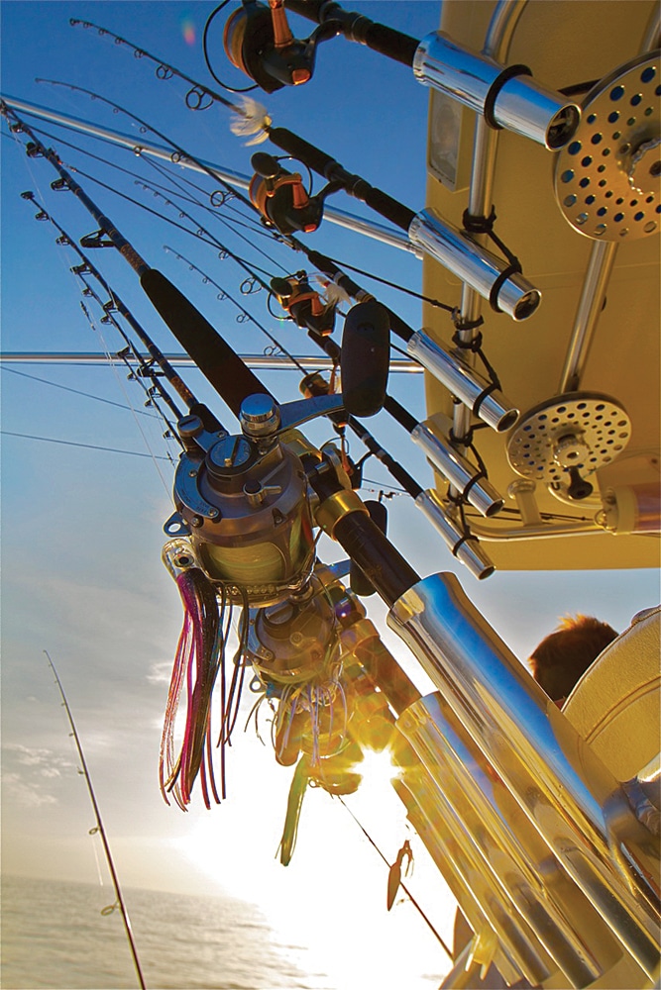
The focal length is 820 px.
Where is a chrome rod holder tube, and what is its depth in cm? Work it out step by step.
Location: (473, 874)
Edge pixels: (409, 771), (540, 981)
Size in pixels = √((540 - 409)² + (981 - 771)²) = 248 px
True size ≈ 21.7 cm
Distance = focal length × true size / size in pixels = 820 × 21.7 / 248 = 71.8 cm
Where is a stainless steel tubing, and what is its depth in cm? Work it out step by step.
Location: (496, 92)
Edge pixels: (417, 49), (574, 134)
Size in pixels = √((574 - 417)² + (134 - 49)²) = 179 px
True size ≈ 19.0 cm
Distance = focal length × true size / size in pixels = 820 × 19.0 / 179 = 87.0 cm
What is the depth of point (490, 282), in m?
1.045
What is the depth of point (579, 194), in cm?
101.0
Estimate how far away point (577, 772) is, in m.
0.550
